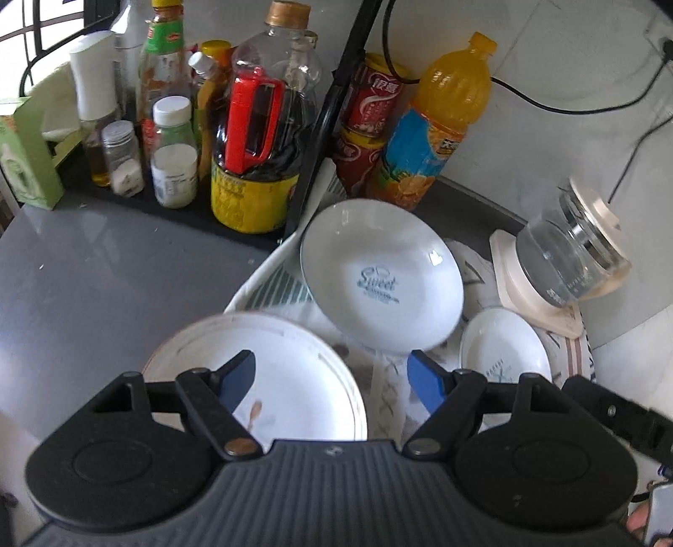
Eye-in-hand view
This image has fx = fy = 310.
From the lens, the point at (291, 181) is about 11.6 in away.
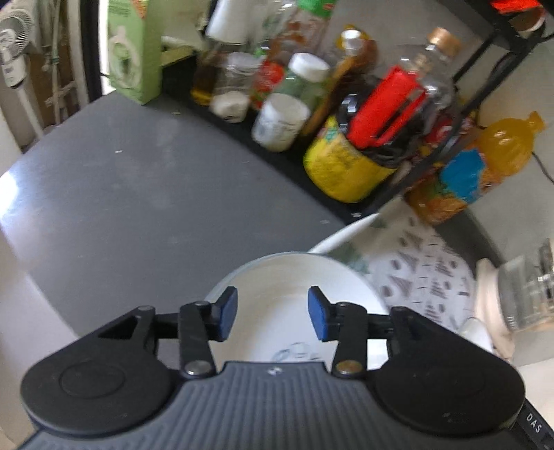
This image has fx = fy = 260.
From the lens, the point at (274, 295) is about 9.5 in away.
